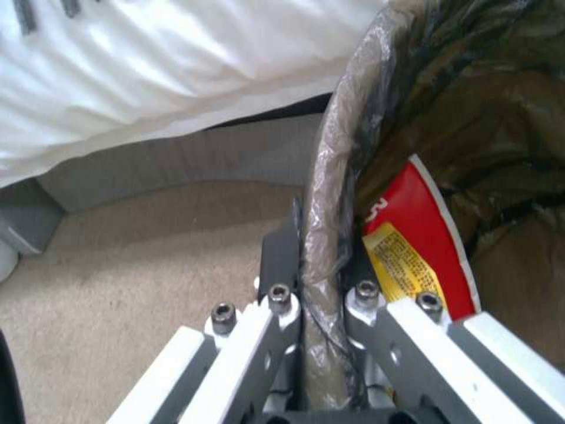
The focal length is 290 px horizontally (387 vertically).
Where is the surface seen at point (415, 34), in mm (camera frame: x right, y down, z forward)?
(64, -63, 135)

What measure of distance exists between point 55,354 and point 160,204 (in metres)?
0.308

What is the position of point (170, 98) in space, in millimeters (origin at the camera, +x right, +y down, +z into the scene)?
(-147, -115, 386)

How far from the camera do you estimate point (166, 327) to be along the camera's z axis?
55.0 centimetres

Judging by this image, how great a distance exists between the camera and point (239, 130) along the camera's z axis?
599mm

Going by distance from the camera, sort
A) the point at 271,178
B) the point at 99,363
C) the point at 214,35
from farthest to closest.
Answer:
the point at 271,178
the point at 99,363
the point at 214,35

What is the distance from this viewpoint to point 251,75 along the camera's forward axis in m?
0.383

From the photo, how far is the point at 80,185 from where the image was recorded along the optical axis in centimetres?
70.3

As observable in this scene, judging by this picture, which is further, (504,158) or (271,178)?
(271,178)

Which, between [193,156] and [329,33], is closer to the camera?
[329,33]

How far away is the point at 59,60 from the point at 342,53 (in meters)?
0.356

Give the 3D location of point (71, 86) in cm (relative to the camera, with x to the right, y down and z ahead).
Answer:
(-26.7, -12.1, 36.4)

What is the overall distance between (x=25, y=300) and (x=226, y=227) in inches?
17.56

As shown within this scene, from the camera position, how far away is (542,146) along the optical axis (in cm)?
19.9

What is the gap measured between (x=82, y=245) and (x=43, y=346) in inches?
7.19

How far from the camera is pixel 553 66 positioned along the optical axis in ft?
0.560

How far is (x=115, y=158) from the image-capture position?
0.680 m

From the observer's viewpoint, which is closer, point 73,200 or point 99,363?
point 99,363

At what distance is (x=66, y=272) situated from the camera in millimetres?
642

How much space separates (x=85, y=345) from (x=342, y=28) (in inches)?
24.23

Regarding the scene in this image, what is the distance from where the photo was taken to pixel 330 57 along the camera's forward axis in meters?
0.384

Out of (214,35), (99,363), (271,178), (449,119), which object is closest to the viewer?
(449,119)

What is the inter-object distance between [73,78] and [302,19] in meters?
0.293
